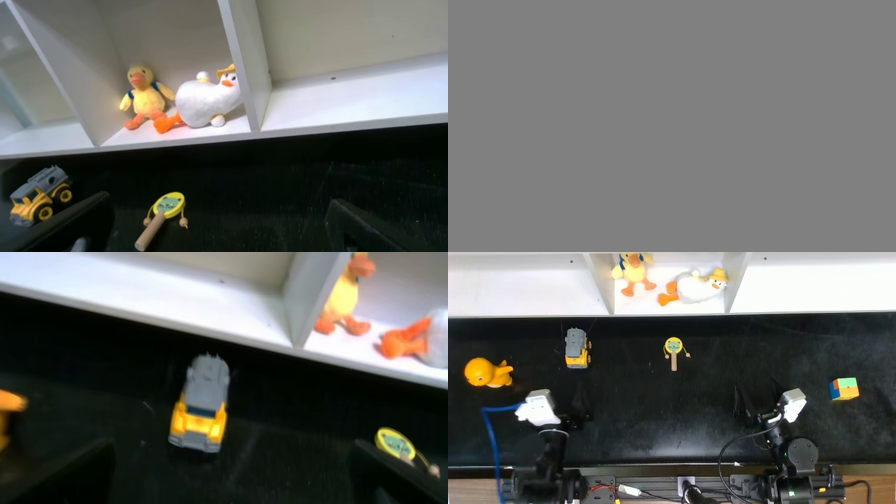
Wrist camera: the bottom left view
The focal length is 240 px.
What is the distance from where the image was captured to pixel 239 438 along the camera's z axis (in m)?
0.302

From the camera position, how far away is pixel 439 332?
1.049 feet

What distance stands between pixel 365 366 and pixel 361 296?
16.1 cm

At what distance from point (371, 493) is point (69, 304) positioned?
341 mm

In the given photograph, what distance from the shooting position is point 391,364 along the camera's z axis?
1.082ft

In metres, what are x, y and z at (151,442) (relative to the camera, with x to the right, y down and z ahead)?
(-0.082, 0.074, 0.270)

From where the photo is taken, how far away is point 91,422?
0.889ft

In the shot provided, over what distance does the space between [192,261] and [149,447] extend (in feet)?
1.100

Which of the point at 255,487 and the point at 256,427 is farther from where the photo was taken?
the point at 256,427

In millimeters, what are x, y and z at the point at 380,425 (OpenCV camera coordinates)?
(246, 75, 380)

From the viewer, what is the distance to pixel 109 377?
0.328 m

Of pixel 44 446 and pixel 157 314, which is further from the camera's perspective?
pixel 157 314

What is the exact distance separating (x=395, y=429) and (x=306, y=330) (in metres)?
0.234

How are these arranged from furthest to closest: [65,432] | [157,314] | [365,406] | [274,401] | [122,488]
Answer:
[365,406] → [274,401] → [157,314] → [65,432] → [122,488]

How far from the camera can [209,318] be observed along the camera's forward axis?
314 mm

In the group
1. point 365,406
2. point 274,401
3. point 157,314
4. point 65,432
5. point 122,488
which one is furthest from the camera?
point 365,406

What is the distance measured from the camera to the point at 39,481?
2.51 inches

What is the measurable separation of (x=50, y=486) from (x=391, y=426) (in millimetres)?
452

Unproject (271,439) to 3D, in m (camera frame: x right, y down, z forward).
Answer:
(0.062, 0.080, 0.313)

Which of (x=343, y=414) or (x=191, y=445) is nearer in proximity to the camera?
(x=191, y=445)

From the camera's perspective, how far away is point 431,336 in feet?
1.065

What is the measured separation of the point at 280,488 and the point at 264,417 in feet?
0.331

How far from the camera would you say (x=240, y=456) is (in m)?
0.283
